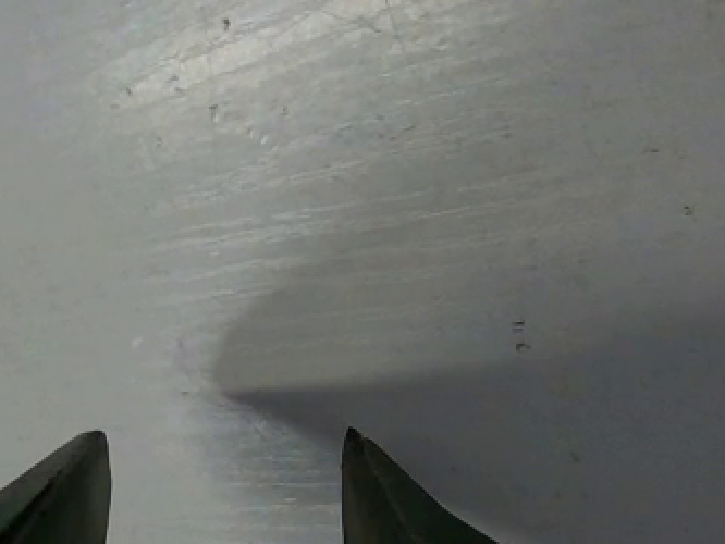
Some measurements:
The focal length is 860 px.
| camera depth of the spot at pixel [301, 412] | 156 mm. |
| depth order the spot at pixel [175, 281] vs the spot at pixel [488, 249] - farther | The spot at pixel [175, 281]. |
| camera depth of the spot at pixel [456, 542] | 97 mm. |
| farther of the spot at pixel [406, 536] and the spot at pixel [340, 229] | The spot at pixel [340, 229]. |
| the spot at pixel [227, 38] camera depth | 143 mm. |
| estimated 3D distance, the spot at pixel [175, 281] to the spot at pixel [227, 38] | 45 mm. |
